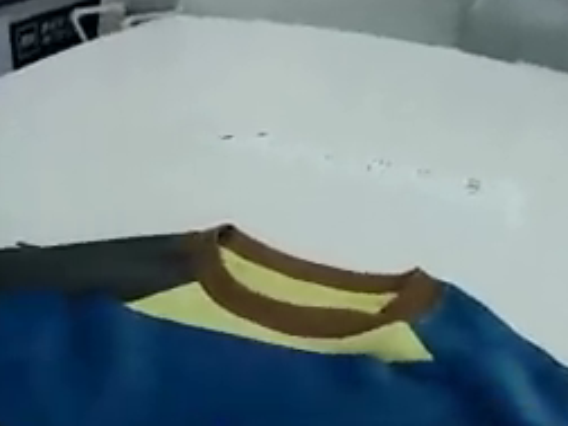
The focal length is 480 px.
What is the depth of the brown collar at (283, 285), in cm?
27.8
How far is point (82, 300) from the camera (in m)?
0.239
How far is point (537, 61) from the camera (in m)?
1.614
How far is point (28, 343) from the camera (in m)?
0.208
